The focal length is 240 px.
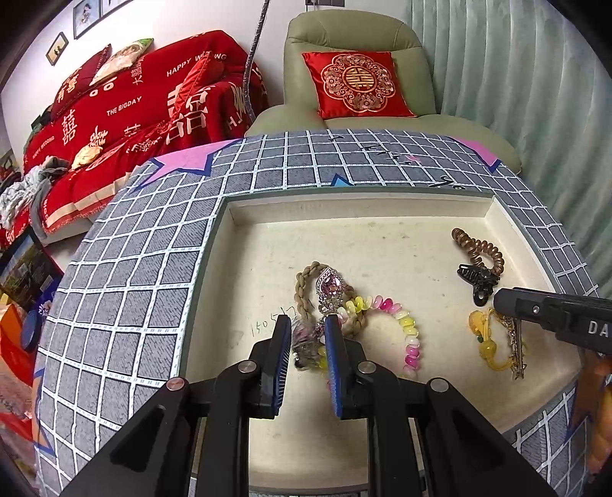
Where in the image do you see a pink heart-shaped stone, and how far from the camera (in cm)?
(330, 287), 14.7 cm

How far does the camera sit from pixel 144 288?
0.590 feet

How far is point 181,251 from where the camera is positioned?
208mm

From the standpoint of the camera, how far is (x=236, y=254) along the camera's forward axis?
7.71 inches

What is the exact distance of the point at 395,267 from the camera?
182mm

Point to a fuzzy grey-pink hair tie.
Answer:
(303, 342)

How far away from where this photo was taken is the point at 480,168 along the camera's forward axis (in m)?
0.321

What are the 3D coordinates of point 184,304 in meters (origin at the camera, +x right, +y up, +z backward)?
(-0.100, -0.035, -0.169)

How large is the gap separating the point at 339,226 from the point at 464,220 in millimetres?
147

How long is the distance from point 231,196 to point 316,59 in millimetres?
982

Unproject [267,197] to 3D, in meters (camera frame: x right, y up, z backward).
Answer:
(-0.037, 0.058, -0.203)

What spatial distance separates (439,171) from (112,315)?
1.451 ft

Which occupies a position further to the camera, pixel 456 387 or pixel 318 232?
pixel 318 232

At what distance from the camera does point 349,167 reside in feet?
0.963

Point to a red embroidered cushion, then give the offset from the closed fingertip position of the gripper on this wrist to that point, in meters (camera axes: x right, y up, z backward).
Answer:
(357, 84), offset (0.198, 0.754, -0.613)

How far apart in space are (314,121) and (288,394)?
769 mm

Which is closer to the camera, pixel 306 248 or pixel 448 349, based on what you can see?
pixel 448 349

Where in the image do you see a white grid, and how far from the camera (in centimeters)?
(126, 267), 19.7 centimeters

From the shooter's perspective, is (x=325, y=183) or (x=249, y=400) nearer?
(x=249, y=400)

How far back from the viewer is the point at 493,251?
0.552 ft

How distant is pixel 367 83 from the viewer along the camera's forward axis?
2.436ft
